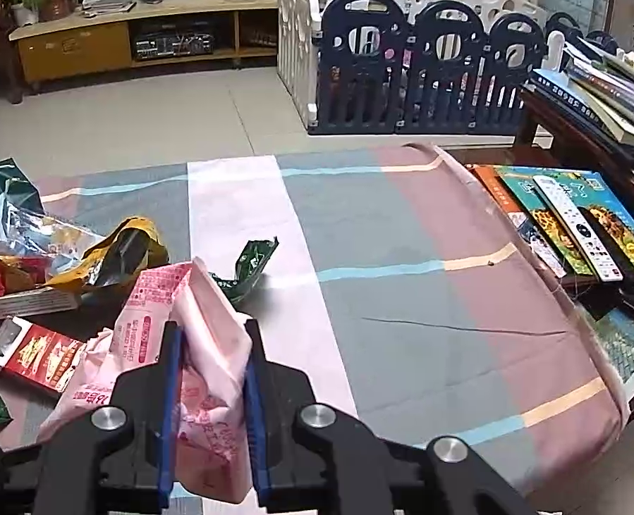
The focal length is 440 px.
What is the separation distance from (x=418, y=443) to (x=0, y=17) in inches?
101.09

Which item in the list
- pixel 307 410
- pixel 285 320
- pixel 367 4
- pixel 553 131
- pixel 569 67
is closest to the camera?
pixel 307 410

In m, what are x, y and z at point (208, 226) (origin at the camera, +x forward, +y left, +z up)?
(0.505, 0.129, 0.037)

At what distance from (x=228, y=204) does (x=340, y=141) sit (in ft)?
4.056

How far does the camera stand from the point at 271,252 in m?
0.402

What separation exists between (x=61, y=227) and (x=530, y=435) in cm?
52.0

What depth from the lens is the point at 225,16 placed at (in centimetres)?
204.0

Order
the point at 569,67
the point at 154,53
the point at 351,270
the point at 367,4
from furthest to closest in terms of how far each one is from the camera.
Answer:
1. the point at 154,53
2. the point at 367,4
3. the point at 569,67
4. the point at 351,270

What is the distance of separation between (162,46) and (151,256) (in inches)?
83.20

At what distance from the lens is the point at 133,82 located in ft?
6.751

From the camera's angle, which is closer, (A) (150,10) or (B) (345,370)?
(B) (345,370)

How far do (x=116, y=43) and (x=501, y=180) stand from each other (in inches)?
80.74

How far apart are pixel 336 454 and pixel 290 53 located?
2.052 metres

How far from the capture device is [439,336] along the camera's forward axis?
41.9 cm

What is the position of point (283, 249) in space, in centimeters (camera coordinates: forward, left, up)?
(48.8, 3.7, 0.9)

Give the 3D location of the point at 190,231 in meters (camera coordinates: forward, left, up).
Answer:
(0.495, 0.148, 0.030)

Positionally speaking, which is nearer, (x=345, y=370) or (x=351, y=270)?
(x=345, y=370)

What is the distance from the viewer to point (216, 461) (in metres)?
0.101

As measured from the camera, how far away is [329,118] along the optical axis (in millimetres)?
1672

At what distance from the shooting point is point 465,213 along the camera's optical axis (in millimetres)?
574

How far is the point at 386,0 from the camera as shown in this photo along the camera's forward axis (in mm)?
1382

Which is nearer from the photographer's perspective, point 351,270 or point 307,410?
point 307,410

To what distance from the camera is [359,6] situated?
1385 millimetres
